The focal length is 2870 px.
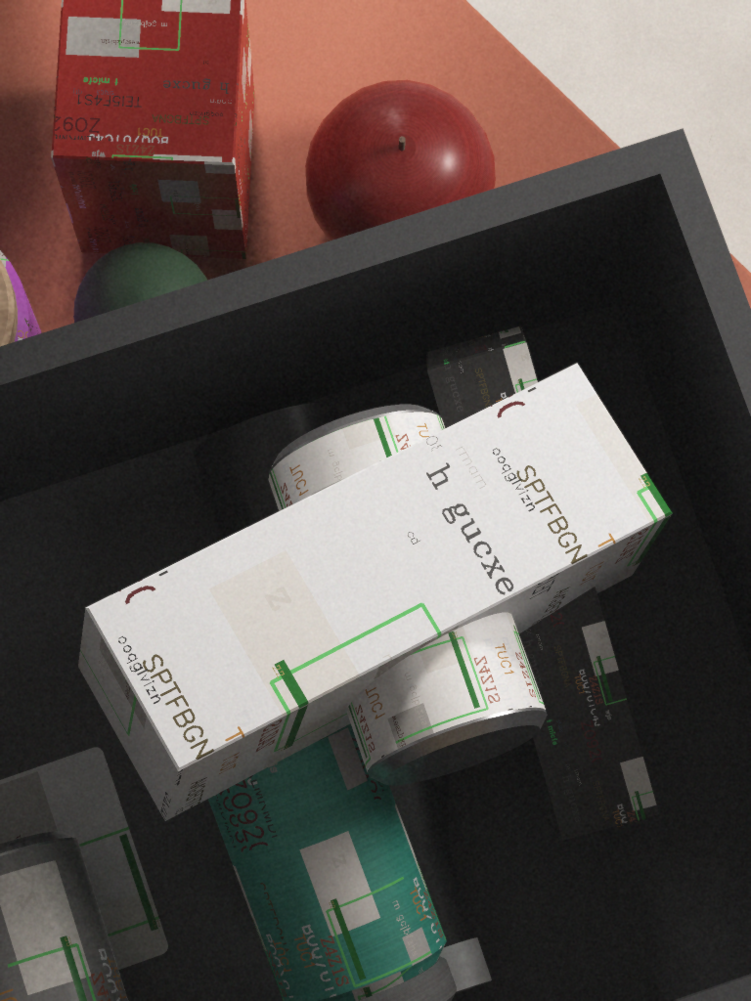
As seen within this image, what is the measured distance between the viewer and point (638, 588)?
1154 millimetres

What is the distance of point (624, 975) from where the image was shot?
44.22 inches

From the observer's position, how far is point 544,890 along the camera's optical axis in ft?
3.706

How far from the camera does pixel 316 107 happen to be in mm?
1198

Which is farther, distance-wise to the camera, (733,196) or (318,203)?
(733,196)

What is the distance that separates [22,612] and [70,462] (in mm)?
65

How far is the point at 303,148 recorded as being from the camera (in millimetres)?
1194

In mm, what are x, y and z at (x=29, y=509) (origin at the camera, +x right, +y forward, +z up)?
(-140, 1159, -4)

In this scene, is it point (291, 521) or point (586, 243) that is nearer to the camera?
point (291, 521)

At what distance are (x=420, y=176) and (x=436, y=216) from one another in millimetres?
112

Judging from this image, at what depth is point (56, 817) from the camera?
1.133 metres

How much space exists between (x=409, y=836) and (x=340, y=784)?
67mm

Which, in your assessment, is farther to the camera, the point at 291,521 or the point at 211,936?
the point at 211,936

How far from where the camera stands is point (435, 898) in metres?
1.084

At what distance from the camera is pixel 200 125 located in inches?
42.00

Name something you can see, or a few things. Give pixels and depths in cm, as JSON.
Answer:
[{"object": "box", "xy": [365, 586], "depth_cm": 97.8}]

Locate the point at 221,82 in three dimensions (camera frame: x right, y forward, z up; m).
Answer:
(-0.057, 1.070, 0.156)

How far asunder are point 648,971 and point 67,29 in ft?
1.398
